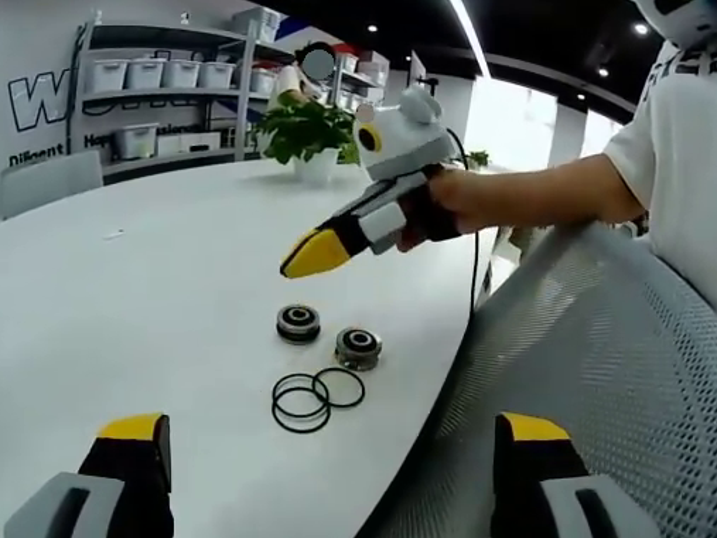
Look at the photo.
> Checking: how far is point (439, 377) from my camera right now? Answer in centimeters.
25.9 cm
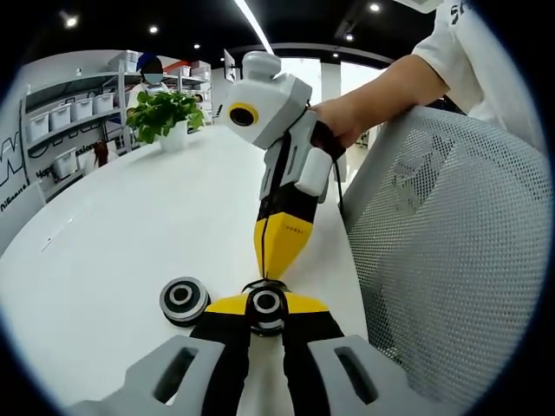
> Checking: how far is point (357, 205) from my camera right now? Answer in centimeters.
23.8 cm
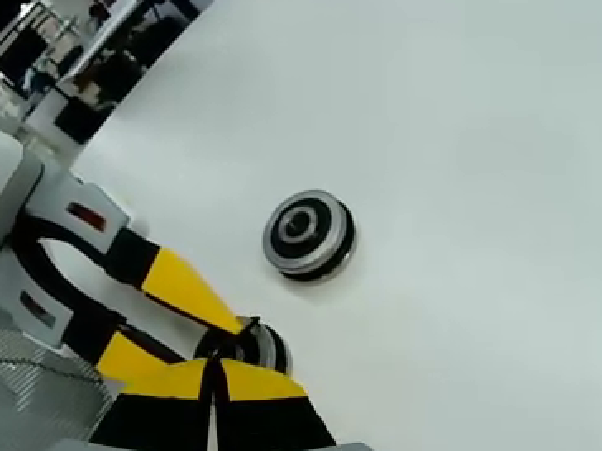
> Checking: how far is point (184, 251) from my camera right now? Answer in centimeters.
22.0 cm
